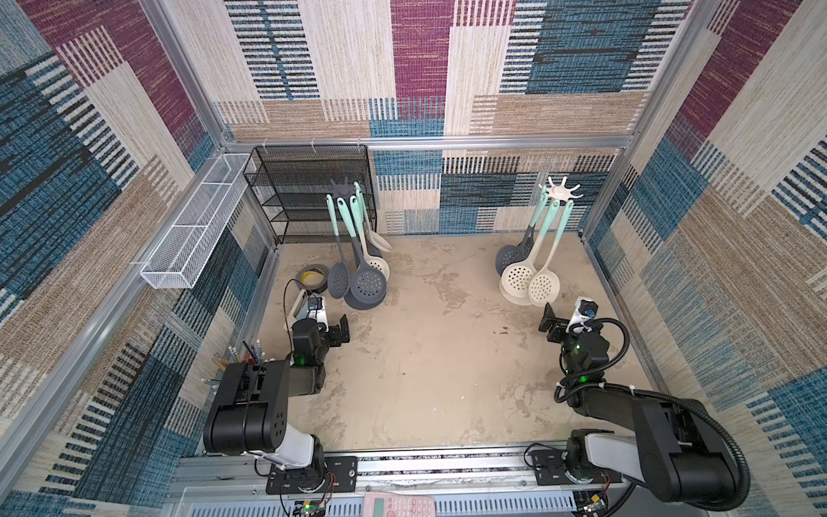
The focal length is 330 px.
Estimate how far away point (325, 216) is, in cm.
78.1
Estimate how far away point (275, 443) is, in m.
0.459
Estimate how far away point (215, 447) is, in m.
0.447
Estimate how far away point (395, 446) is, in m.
0.791
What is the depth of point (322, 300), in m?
0.843
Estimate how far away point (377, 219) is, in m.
1.183
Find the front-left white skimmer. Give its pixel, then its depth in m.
(377, 266), 0.955 m
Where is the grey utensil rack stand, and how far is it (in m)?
(343, 191), 0.762 m
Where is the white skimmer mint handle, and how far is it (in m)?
(380, 242), 1.065 m
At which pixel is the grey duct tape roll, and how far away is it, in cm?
(318, 290), 106.9 cm
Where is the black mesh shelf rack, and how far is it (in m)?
(292, 182), 1.082 m
